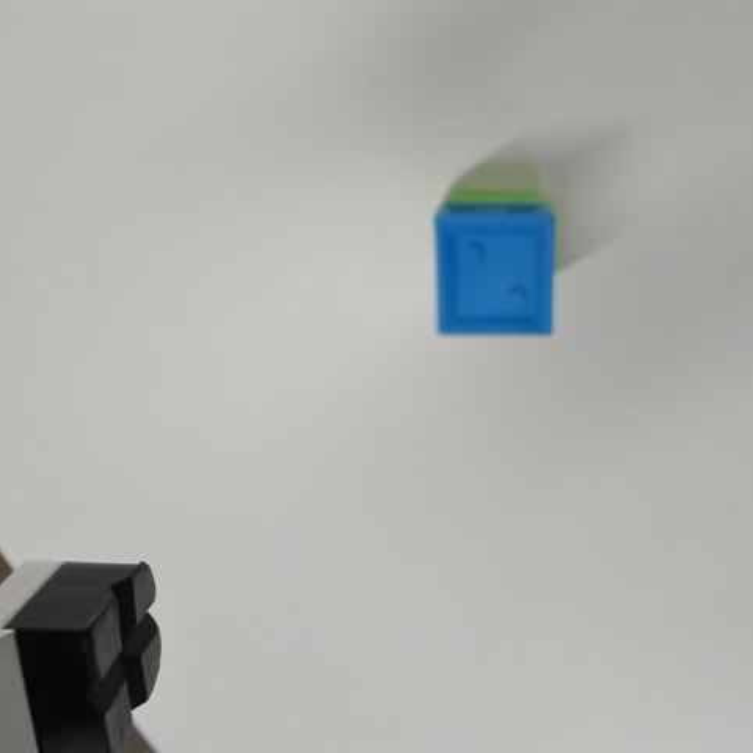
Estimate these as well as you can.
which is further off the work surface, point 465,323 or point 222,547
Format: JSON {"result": "point 465,323"}
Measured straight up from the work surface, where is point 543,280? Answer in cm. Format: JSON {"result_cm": 10}
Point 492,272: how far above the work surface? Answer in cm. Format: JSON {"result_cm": 10}
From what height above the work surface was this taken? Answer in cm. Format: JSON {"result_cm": 46}
